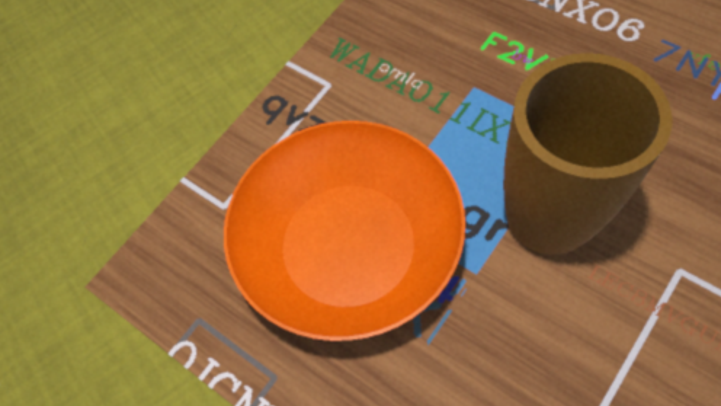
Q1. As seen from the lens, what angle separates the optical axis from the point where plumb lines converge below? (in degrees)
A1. 28

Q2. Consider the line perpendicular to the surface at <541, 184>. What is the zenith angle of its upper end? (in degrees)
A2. 89

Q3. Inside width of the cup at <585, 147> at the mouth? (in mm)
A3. 49

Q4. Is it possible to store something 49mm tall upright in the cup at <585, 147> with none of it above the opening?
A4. yes

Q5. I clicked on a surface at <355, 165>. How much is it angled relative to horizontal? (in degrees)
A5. 42

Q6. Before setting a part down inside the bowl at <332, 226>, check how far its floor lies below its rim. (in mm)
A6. 26

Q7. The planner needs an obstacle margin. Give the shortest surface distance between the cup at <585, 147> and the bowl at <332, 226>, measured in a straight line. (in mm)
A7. 20

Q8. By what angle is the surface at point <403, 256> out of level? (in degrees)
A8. 1

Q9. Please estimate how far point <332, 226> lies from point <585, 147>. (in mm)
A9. 129

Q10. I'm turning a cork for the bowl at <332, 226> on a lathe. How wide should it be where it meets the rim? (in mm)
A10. 112

